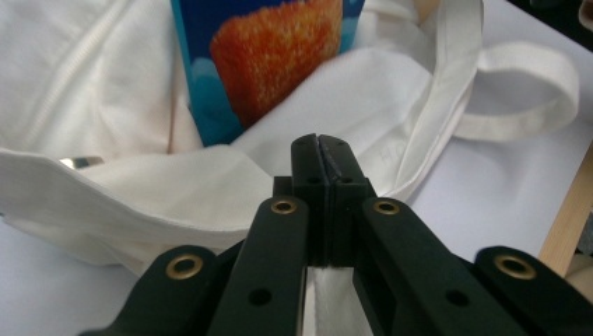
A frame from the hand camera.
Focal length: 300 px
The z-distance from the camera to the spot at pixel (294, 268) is 6.0 cm.
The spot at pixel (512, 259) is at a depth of 6.2 cm.
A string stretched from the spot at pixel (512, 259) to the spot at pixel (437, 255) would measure 1.6 cm.
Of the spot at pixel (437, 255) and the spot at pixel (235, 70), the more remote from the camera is the spot at pixel (235, 70).
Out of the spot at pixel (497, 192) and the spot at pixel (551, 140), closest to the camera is the spot at pixel (497, 192).
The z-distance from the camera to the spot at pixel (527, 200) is 24.2 cm.
